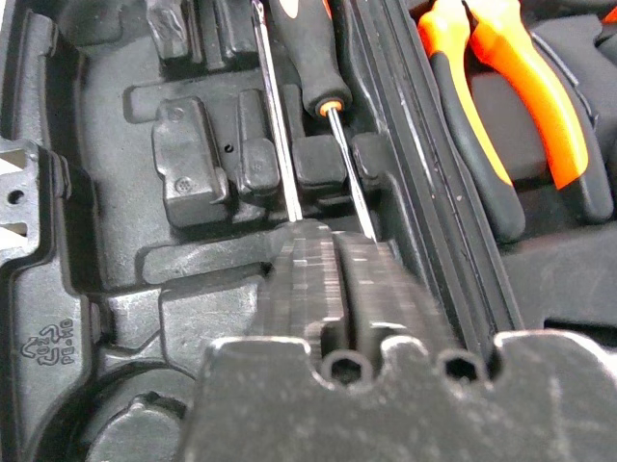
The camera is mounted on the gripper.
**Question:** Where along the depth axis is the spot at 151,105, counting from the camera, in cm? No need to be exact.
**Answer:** 16

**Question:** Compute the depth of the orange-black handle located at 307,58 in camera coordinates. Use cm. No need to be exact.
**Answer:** 15

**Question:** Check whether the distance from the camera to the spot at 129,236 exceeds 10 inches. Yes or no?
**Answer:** No.

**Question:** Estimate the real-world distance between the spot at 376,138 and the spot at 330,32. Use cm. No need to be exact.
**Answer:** 5

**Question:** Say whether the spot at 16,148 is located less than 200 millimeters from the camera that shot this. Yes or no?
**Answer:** Yes.

